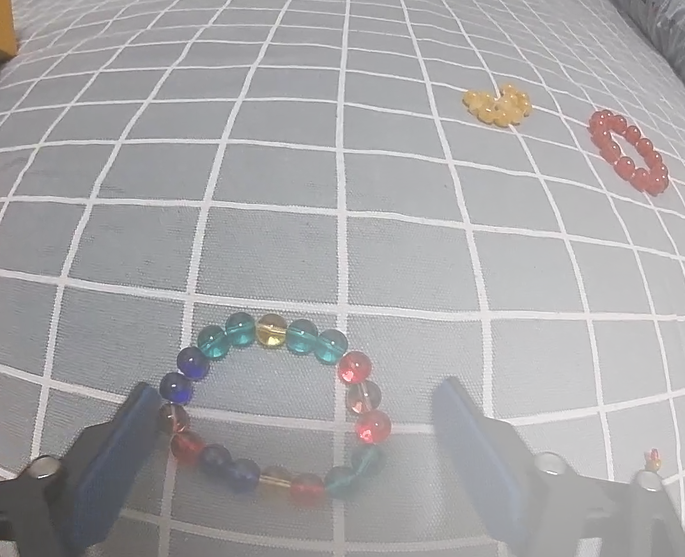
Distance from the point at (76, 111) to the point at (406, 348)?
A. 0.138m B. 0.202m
B
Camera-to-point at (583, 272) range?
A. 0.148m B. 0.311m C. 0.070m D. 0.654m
A
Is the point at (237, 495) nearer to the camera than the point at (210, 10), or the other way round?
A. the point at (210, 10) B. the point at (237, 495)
B
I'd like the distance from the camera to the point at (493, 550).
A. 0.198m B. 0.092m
B
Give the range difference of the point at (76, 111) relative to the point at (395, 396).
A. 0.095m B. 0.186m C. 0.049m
C
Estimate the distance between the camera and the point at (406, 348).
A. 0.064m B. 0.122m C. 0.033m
B
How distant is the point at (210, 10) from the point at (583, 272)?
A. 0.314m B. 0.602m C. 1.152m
A
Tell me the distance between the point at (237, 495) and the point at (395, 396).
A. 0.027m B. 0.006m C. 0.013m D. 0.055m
D
